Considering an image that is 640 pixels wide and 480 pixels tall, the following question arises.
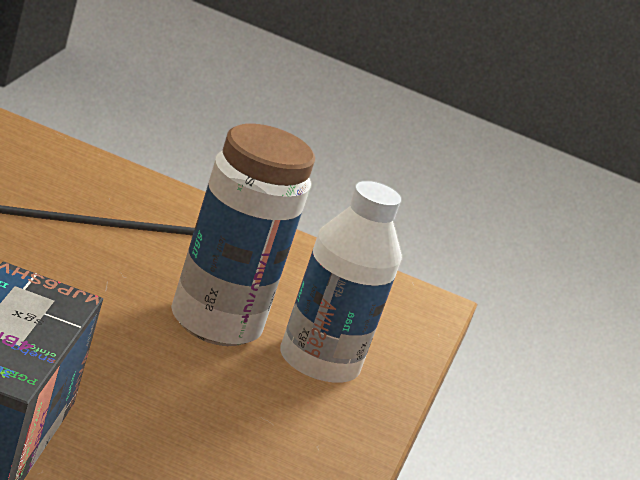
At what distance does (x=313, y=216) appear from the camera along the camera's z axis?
2.84 meters

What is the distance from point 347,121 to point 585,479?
3.639 feet

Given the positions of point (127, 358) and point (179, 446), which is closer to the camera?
point (179, 446)

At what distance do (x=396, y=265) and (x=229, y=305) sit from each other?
4.31 inches

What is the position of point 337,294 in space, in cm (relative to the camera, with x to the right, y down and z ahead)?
(1.1, 3.5, 106.4)

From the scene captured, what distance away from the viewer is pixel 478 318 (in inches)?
106.10

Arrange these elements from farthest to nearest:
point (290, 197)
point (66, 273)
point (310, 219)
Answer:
point (310, 219) → point (66, 273) → point (290, 197)

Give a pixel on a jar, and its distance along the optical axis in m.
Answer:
(243, 234), 1.048 m

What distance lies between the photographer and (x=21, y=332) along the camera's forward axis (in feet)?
2.93

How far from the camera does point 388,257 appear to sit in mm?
1061

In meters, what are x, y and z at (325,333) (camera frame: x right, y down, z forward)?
(0.004, 0.060, 1.076)

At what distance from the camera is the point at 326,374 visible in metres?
1.09

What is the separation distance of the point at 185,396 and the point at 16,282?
14.5cm

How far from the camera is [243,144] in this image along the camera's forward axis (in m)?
1.04

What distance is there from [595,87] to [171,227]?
7.559 ft

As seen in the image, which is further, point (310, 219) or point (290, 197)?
point (310, 219)

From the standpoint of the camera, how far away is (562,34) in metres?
3.37

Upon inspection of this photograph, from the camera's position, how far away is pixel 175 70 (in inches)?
127.03
